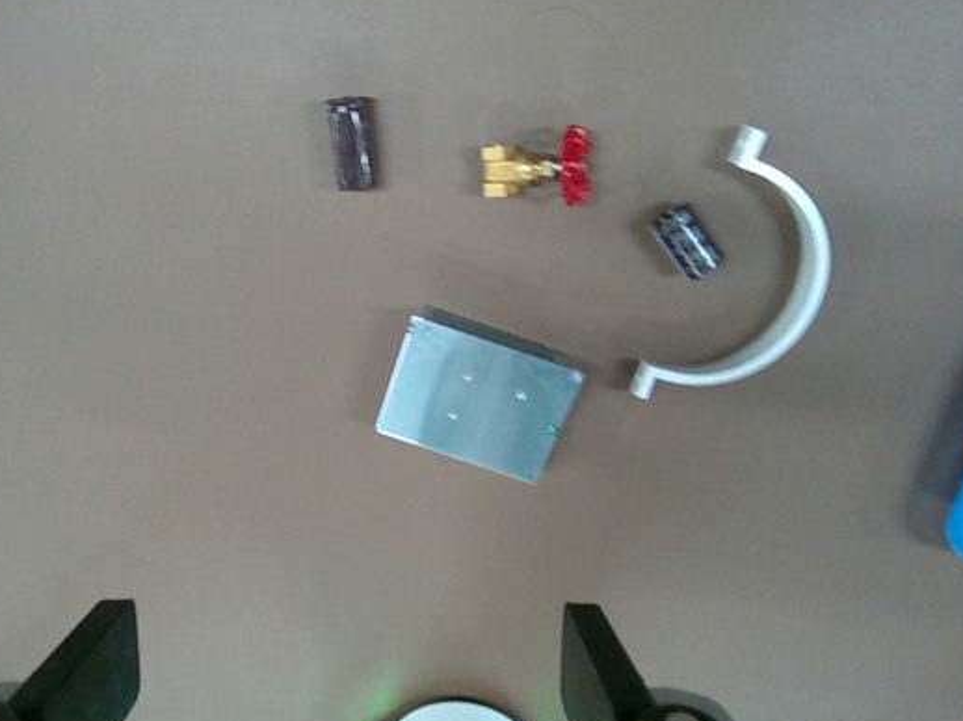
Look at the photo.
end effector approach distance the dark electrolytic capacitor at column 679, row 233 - 33.4 cm.
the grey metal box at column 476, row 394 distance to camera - 53.4 cm.
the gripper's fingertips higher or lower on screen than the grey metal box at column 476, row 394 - Lower.
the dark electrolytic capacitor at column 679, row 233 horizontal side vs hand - Right.
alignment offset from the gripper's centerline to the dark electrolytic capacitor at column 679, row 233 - Right: 20.2 cm / up: 12.6 cm.
